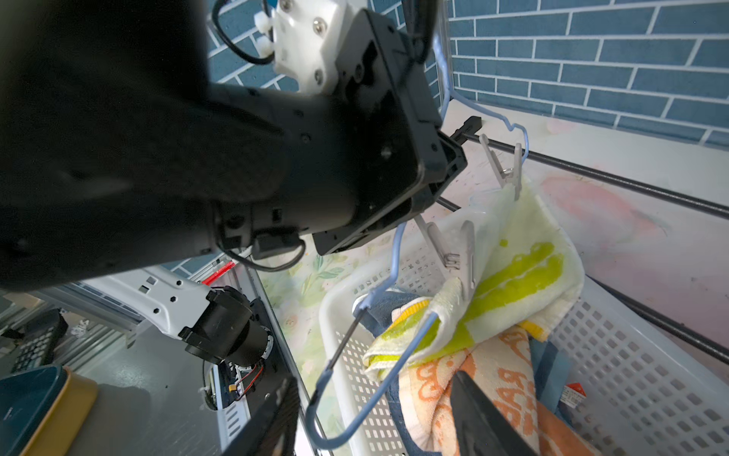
For the fingertips to be even with the basket at (631, 355), the arm must advance 4 in.
The left/right displacement of the basket at (631, 355) relative to the tool tip is 9 in to the right.
